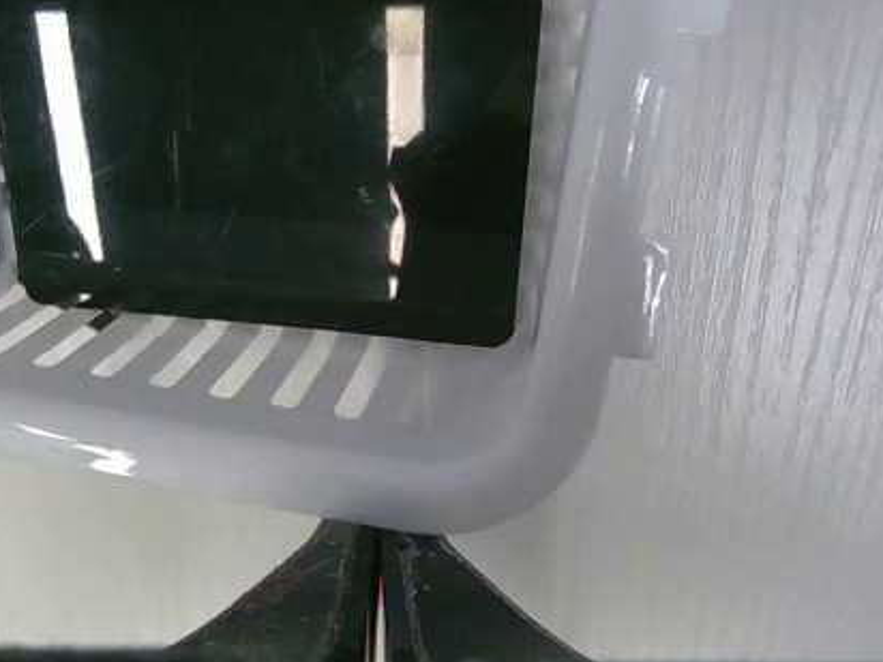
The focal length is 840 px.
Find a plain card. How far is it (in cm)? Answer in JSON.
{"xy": [253, 136], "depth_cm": 13.1}
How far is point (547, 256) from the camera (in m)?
0.133
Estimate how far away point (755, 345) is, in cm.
13.4
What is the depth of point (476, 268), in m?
0.133
